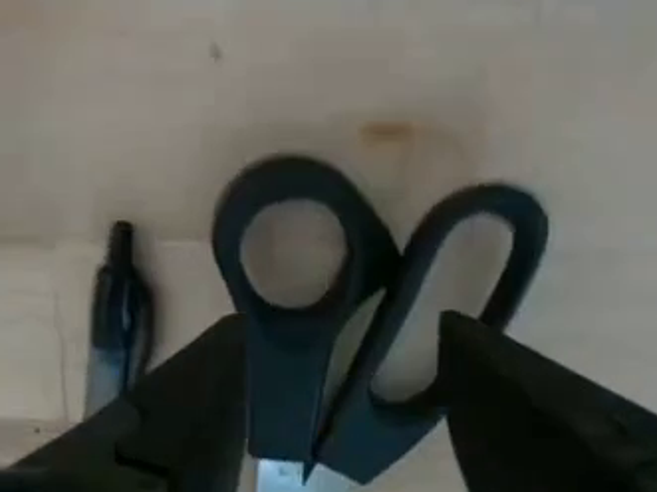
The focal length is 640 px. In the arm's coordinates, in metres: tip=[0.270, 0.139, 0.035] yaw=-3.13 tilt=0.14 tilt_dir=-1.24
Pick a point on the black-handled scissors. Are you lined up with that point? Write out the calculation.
Black-handled scissors: pixel (290, 379)
Spot straight below the gripper: (337, 285)
Gap right in the image ≈ -0.010 m
Gap up in the image ≈ -0.020 m
Image right, in the arm's axes = (cos(yaw), sin(yaw)) = (cos(-3.13), sin(-3.13)) = (-1.000, -0.012)
Image up, in the arm's axes = (-sin(yaw), cos(yaw)) = (0.012, -1.000)
Move = gap right × image right + gap up × image up = -0.010 × (-1.000, -0.012) + (-0.020) × (0.012, -1.000) = (0.010, 0.020) m
Goal = tip + move = (0.270, 0.139) + (0.010, 0.020) = (0.280, 0.159) m
Length of the move = √(0.010² + 0.020²) = 0.022 m
Lined up (within 0.02 m)? 0.022 ≥ 0.02, so no
